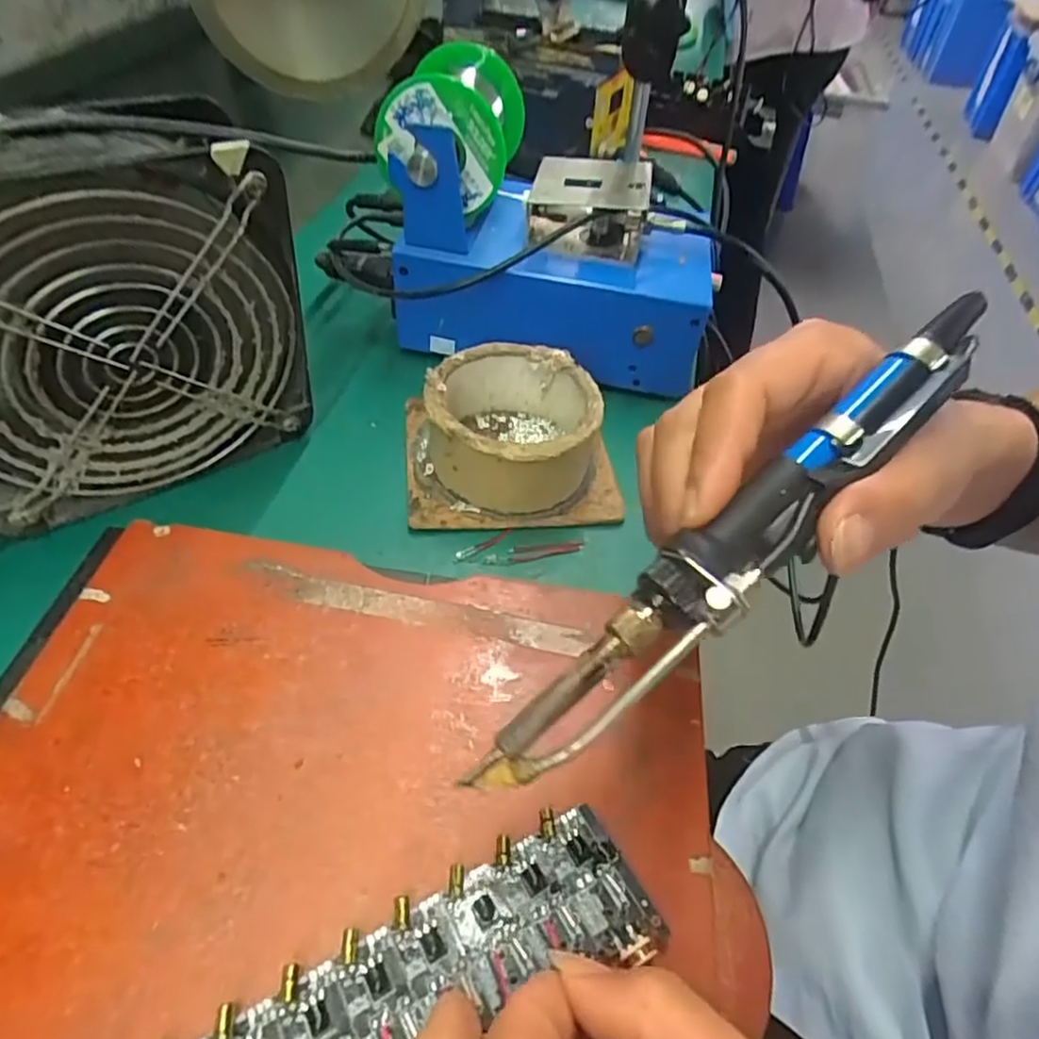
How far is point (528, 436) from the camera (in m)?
0.319
